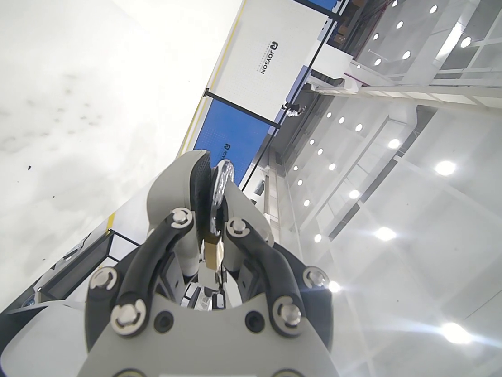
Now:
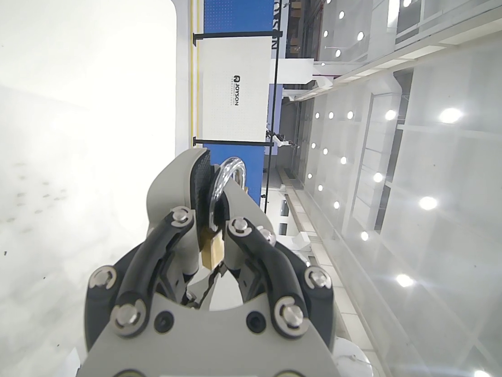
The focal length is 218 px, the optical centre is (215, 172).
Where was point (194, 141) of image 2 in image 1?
[206, 92]
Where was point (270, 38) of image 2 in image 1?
[325, 17]
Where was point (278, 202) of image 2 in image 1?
[256, 180]
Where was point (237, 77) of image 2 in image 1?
[275, 44]
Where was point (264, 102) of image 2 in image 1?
[289, 81]
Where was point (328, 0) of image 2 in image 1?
[394, 3]
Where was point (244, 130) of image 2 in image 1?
[258, 101]
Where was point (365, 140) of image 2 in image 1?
[360, 156]
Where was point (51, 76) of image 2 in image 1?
out of view
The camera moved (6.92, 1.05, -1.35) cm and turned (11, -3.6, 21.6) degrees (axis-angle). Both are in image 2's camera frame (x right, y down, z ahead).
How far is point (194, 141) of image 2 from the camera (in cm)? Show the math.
Same point in image 1: (206, 92)
Lens distortion: small
Without the rotation = (206, 92) rotated by (-11, 3.6, -21.6) degrees = (200, 142)
Parallax in x = 200 − 194 = 6 px, too small to triangulate
Depth by eye ≈ 345.5 cm
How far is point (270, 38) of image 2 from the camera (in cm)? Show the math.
Same point in image 1: (325, 17)
Lens distortion: too large to triangulate
Depth by eye ≈ 279.7 cm
